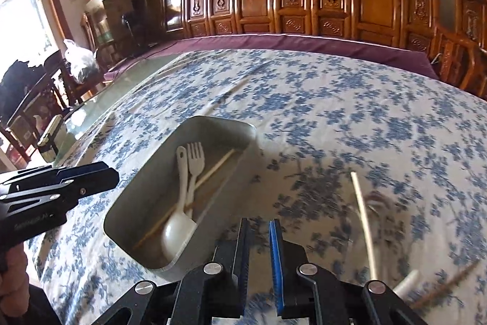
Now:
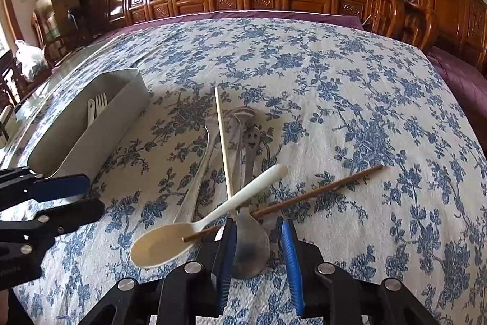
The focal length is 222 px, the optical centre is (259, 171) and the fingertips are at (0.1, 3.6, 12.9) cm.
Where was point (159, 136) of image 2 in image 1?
[287, 219]
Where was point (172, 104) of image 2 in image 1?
[293, 175]
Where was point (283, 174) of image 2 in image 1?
[418, 278]
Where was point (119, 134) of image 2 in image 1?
[232, 207]
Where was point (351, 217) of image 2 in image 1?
[454, 309]
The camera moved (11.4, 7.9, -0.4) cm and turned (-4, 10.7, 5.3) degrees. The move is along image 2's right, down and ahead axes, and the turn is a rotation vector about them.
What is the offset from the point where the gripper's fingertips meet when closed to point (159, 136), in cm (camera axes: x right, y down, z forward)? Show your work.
Same point in image 1: (287, 219)
Lens distortion: too large to triangulate
Depth by eye ≈ 25.3 cm
Right of the camera ≈ -12.4 cm
Down from the camera ≈ -4.4 cm
Offset = (right, down, depth) - fingertips = (-12.4, -4.4, 25.3) - (0.1, 3.6, 12.9) = (-12.5, -8.0, 12.4) cm
Between the fingers? no
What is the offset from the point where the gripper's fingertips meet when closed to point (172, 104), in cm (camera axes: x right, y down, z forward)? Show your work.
Same point in image 1: (293, 175)
Lens distortion: too large to triangulate
Depth by eye ≈ 29.0 cm
Right of the camera ≈ -12.5 cm
Down from the camera ≈ -9.6 cm
Offset = (right, down, depth) - fingertips = (-12.5, -9.6, 29.0) - (0.1, 3.6, 12.9) = (-12.6, -13.2, 16.1) cm
Between the fingers? no
